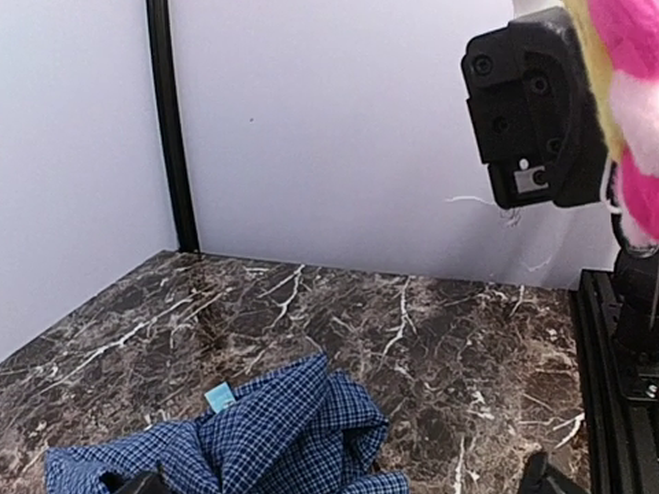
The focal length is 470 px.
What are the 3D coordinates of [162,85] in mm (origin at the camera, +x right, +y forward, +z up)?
(-303, 790, 295)

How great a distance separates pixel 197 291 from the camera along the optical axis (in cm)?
70.0

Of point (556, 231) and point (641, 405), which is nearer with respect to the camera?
point (641, 405)

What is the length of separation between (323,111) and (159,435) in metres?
0.538

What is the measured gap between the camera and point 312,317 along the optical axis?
0.610 meters

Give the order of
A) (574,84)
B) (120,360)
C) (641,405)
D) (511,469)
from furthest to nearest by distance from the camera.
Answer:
(120,360), (641,405), (511,469), (574,84)

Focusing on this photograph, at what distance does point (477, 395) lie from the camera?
17.49 inches

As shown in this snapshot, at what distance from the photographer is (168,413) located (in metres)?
0.449

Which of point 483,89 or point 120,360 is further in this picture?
point 120,360

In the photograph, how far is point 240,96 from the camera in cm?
76.9

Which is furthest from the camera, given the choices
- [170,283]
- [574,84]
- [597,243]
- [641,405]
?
[170,283]

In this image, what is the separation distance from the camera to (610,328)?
504 mm

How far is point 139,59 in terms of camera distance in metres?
0.748

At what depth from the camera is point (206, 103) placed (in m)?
0.798

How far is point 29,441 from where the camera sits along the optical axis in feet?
1.308

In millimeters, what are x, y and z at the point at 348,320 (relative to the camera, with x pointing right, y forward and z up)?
(24, 600, -94)

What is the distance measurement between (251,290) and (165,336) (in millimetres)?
156

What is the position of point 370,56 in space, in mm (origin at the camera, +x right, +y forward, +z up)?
(61, 664, 284)

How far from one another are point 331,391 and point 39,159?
1.735ft

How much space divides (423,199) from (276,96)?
291 millimetres

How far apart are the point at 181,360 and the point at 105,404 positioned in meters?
0.110

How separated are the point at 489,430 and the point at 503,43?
0.358m

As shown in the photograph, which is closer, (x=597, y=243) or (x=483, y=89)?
(x=483, y=89)
